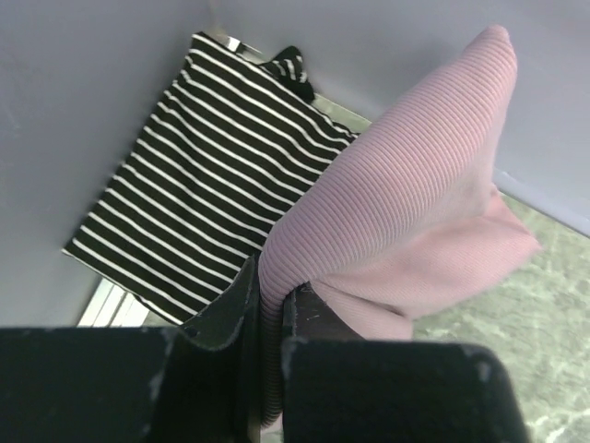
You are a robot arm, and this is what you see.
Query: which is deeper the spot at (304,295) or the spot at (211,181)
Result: The spot at (211,181).
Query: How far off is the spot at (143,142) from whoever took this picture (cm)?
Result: 24.5 centimeters.
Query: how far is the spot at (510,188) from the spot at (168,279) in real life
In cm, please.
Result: 26.5 centimeters.
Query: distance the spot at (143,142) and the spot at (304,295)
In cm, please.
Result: 19.4 centimeters.
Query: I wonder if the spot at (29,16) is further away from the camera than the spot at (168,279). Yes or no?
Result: No.
